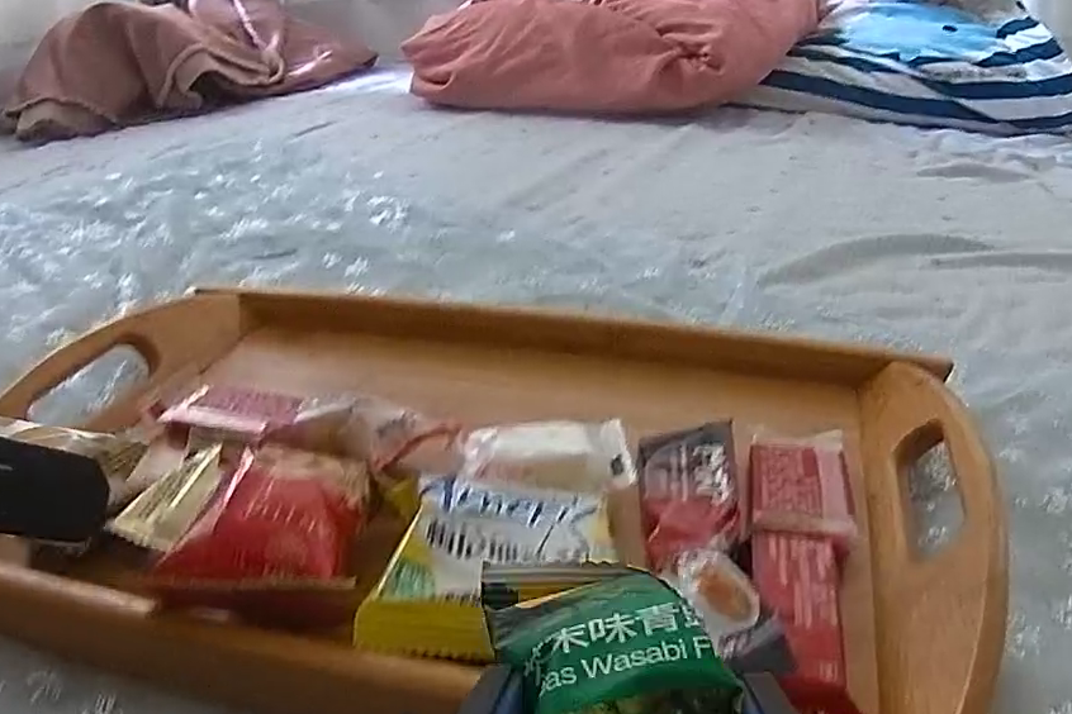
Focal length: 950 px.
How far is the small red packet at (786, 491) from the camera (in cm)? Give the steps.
True span ≈ 3.7 cm
Endpoints: (749, 493), (852, 489)
Span in the image = √((852 - 749)² + (493 - 489)²) = 103 px
Depth = focal length × true span / span in the image = 950 × 3.7 / 103 = 34.1 cm
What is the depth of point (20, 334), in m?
0.45
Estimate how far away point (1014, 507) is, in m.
0.34
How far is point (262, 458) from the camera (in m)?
0.27
